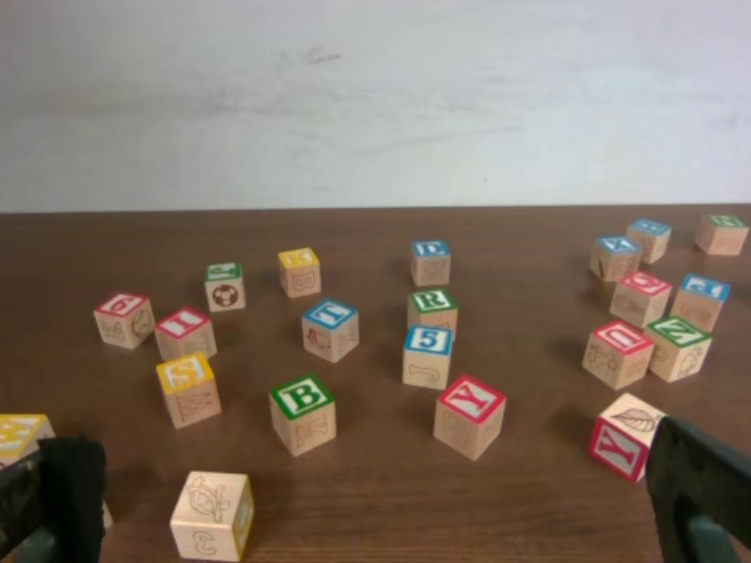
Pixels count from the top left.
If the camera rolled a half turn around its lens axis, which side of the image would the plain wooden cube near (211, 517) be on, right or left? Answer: right
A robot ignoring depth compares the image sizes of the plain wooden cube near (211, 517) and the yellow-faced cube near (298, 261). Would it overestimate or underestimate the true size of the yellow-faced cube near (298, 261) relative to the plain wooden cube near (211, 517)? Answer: underestimate
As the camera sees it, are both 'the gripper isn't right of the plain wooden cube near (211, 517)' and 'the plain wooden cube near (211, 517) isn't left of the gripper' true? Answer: no
